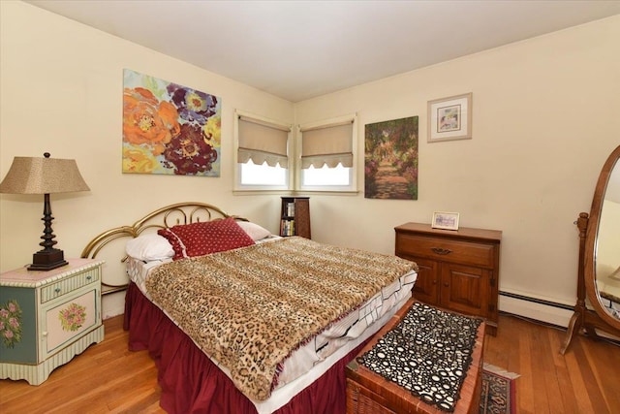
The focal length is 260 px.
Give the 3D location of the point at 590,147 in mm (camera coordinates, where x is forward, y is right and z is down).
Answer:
(2148, 2294, -483)

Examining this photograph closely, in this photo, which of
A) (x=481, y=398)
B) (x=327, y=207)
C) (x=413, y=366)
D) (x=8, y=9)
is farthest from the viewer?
(x=327, y=207)

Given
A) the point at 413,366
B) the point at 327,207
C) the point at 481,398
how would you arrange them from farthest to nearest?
the point at 327,207, the point at 481,398, the point at 413,366

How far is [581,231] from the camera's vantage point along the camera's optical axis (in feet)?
6.73

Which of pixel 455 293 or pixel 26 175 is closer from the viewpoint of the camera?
pixel 26 175

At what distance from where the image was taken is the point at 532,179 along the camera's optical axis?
237 centimetres

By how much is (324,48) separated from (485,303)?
2.71 meters

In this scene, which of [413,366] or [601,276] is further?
[601,276]

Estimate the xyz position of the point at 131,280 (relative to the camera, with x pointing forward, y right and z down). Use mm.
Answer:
(2314, -1575, 649)

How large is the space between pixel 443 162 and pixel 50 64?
11.7ft

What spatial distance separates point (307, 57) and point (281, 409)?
2.85 metres

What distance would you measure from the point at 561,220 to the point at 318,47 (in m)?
2.66

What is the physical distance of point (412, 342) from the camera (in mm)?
1321

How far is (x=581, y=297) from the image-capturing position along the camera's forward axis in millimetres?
2072

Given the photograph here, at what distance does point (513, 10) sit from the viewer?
1.96 m

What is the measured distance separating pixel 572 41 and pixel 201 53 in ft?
10.8

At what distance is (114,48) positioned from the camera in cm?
233

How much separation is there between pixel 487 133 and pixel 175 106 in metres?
3.14

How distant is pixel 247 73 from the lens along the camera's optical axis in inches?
120

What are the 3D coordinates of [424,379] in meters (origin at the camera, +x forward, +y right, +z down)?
(1.08, 0.47, 0.71)

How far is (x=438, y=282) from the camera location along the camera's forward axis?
2443 millimetres

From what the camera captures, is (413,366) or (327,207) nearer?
(413,366)

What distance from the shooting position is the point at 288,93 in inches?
146
